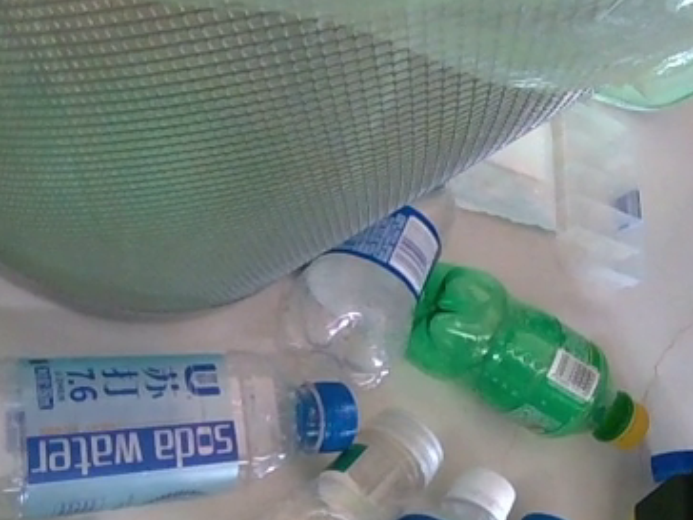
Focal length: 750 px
What is the distance between the camera and the surface at <132, 145>? Answer in centimetres.
=> It's 19.2 cm away.
Depth estimate for the surface at <164, 202>, please. Answer in centimetres.
=> The surface at <164, 202> sits about 21.8 cm away.
If I'm looking through this camera, how far away is the surface at <587, 282>? Answer in centimetres.
=> Somewhere near 50.5 cm.
From where this photo was taken, how far away is the surface at <265, 44>? Answer in centimetres.
=> I'd say 14.8 cm.
How much distance separates the camera from the surface at <442, 324>? Answer in centimetres.
=> I'd estimate 37.5 cm.
